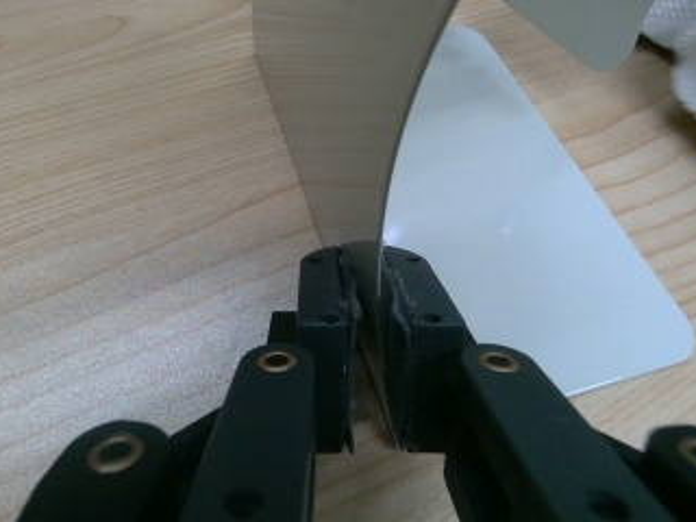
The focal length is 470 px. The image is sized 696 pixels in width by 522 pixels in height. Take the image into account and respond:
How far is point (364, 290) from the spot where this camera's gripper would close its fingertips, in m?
0.024

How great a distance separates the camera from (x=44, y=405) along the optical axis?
0.094 m

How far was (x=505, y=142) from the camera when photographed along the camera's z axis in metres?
0.155

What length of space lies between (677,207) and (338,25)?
12.7 cm

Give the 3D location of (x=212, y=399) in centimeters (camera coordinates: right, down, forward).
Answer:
(-2.9, 3.0, 10.0)

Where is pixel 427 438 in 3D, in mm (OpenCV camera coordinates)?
(12, 28, 74)

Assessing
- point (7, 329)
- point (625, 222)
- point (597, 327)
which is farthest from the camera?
point (625, 222)

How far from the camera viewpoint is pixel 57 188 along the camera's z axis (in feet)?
0.400

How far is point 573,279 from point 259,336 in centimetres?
8.4

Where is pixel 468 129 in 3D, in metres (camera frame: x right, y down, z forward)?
(0.039, -0.043, 0.156)

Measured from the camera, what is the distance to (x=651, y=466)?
2.04 inches

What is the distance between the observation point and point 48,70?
5.70 inches

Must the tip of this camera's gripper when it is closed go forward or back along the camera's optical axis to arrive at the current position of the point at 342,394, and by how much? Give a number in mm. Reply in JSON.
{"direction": "back", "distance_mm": 42}

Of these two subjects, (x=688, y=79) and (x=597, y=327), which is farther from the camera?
(x=688, y=79)

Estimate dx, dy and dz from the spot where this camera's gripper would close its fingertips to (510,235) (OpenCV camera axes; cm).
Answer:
(4.4, -1.5, 2.1)

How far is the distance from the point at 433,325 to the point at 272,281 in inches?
2.23

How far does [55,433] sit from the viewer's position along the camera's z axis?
92 mm

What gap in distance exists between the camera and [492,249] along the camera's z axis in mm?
132

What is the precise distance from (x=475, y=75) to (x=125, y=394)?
0.500 ft

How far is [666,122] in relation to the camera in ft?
0.565

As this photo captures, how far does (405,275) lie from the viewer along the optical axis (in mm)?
86

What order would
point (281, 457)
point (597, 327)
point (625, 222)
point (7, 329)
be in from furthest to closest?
point (625, 222)
point (597, 327)
point (7, 329)
point (281, 457)

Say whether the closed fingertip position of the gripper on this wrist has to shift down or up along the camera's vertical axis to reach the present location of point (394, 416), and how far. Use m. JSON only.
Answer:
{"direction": "down", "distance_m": 0.018}

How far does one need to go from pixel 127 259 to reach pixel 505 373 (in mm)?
93

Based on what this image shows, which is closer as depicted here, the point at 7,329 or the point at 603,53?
the point at 7,329

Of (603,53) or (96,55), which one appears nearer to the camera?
(96,55)

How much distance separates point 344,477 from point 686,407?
82mm
